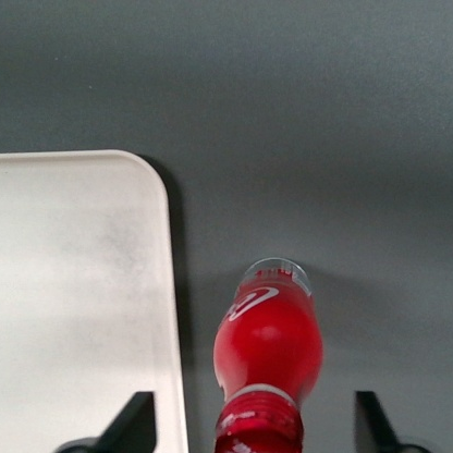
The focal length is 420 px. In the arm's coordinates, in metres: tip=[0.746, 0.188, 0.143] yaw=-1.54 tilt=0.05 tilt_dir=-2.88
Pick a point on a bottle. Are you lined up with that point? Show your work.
Bottle: at (267, 351)
Going straight down, the gripper lands at: (249, 406)
Error right in the picture ≈ 0.007 m
Error up in the picture ≈ 0.017 m
Picture right, in the arm's axes = (cos(yaw), sin(yaw)) = (cos(-1.54), sin(-1.54)) = (0.031, -1.000)
Picture up, in the arm's axes = (-sin(yaw), cos(yaw)) = (1.000, 0.031)
Move = error right × picture right + error up × picture up = 0.007 × (0.031, -1.000) + 0.017 × (1.000, 0.031) = (0.017, -0.006) m
Goal = tip + move = (0.746, 0.188) + (0.017, -0.006) = (0.763, 0.182) m
Length of the move = √(0.017² + (-0.006)²) = 0.018 m
Lined up (within 0.02 m)? 0.018 < 0.02, so yes
